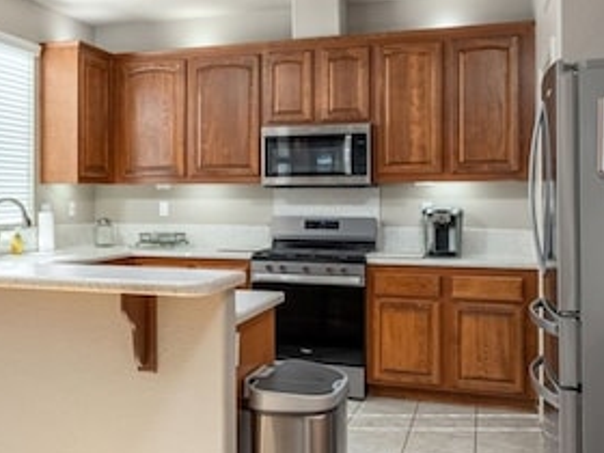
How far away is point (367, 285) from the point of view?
5.02 metres

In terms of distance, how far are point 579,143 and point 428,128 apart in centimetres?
246

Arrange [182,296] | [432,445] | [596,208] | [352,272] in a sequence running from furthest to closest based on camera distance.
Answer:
[352,272], [432,445], [596,208], [182,296]

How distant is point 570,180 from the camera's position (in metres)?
2.79

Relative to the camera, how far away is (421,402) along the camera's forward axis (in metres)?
5.04

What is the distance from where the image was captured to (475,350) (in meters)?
4.88

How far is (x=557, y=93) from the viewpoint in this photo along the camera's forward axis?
281 cm

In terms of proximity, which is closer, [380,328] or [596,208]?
[596,208]

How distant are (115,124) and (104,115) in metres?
0.14

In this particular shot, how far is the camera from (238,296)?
2853 mm

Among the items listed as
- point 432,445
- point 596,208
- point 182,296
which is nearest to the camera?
point 182,296

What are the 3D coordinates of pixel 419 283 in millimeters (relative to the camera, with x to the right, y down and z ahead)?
(697, 347, 4947)

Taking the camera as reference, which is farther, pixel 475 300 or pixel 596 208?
pixel 475 300

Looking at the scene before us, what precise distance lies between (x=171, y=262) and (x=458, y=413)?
6.78 ft

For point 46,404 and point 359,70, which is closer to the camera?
point 46,404

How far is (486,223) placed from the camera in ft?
18.0

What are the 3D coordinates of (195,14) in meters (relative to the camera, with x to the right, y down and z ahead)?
(-0.82, -1.63, 5.85)

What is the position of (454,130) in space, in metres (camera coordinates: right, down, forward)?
(0.95, -0.62, 5.19)

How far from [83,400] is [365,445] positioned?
2059 mm

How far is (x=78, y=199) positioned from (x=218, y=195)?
1108 millimetres

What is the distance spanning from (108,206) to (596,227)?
4.25 meters

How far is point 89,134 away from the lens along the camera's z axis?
5425 mm

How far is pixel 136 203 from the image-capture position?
6.13 m
